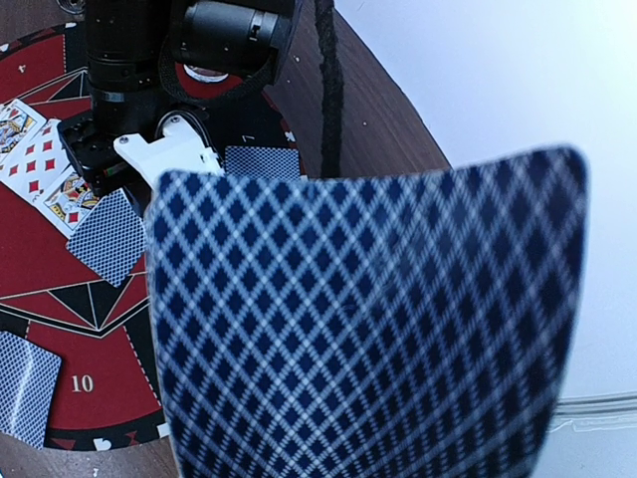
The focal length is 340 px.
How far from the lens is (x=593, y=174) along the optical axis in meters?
0.365

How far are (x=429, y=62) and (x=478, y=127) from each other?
135mm

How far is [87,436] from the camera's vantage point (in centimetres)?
19.5

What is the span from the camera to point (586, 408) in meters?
0.452

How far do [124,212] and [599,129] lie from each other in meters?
0.572

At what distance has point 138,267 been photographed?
26.5cm

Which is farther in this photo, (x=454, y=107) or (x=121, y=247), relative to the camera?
(x=454, y=107)

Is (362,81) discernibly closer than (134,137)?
No

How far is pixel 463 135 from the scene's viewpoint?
1.640ft

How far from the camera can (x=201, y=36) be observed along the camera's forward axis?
0.138 m

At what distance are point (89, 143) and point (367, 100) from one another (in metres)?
0.405

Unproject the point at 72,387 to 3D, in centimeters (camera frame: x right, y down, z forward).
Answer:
(-20.5, 12.3, 20.4)

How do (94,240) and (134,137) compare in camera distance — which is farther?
(94,240)

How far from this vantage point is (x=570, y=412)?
0.477 m

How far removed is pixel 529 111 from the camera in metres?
0.405

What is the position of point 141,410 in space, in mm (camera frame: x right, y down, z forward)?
(-150, 144, 226)

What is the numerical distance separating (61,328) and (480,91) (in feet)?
1.945
